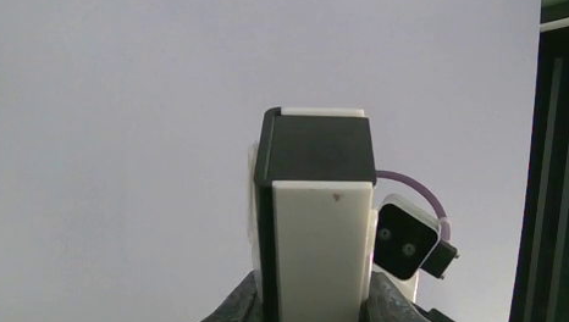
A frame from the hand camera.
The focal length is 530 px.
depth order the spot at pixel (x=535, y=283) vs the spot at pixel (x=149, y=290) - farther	the spot at pixel (x=535, y=283)
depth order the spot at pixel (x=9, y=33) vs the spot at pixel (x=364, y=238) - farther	the spot at pixel (x=9, y=33)
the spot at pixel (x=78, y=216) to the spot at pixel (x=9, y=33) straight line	264 mm
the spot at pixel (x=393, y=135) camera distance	906 mm
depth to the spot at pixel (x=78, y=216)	792 mm
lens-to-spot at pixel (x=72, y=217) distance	789 mm
